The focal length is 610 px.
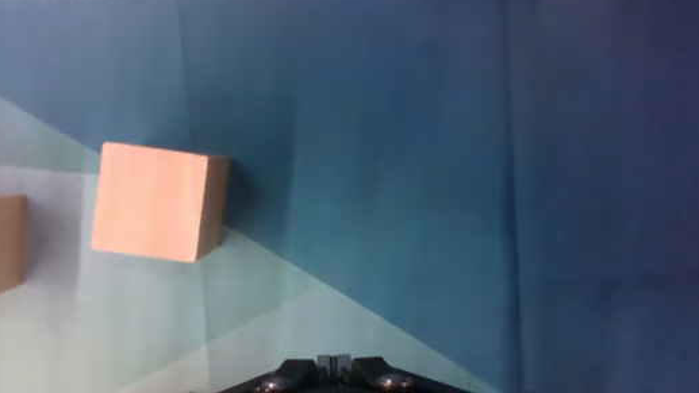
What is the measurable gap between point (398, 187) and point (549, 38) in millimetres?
135

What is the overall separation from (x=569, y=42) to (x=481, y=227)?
130mm

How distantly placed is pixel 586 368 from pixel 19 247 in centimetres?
37.3

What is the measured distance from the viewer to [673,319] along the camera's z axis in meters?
0.41

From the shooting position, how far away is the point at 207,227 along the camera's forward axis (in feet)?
1.16

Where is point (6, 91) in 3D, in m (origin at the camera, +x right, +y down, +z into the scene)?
(-0.216, -0.066, 0.384)

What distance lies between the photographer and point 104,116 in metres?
0.39

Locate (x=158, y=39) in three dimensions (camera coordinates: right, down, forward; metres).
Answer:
(-0.120, -0.099, 0.385)

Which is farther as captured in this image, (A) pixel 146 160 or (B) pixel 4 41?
(B) pixel 4 41

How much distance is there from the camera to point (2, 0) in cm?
38.1

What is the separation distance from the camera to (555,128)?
395mm

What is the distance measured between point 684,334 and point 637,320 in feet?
0.11

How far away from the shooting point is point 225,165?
374 millimetres

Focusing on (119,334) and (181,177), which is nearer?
(181,177)

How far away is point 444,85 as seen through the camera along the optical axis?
391 mm

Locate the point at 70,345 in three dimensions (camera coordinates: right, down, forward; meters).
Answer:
(-0.180, 0.096, 0.396)

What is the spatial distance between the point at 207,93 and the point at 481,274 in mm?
212

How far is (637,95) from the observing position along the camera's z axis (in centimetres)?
39.5

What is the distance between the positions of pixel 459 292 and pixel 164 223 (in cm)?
19.1

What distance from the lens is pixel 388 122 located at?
39.2 cm
